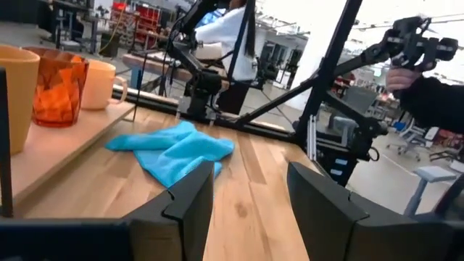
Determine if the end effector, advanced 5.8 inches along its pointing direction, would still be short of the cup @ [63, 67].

Yes.

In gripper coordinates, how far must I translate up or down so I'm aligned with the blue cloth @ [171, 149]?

Down 13.8 centimeters.

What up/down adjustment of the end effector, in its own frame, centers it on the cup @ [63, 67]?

Up 2.8 centimeters.

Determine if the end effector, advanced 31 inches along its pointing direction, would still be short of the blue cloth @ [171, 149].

No.

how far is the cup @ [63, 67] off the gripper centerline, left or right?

Left 27.1 centimeters.

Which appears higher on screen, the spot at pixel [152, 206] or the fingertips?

The fingertips.

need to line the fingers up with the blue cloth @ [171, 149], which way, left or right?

Left.

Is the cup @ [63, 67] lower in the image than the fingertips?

No.

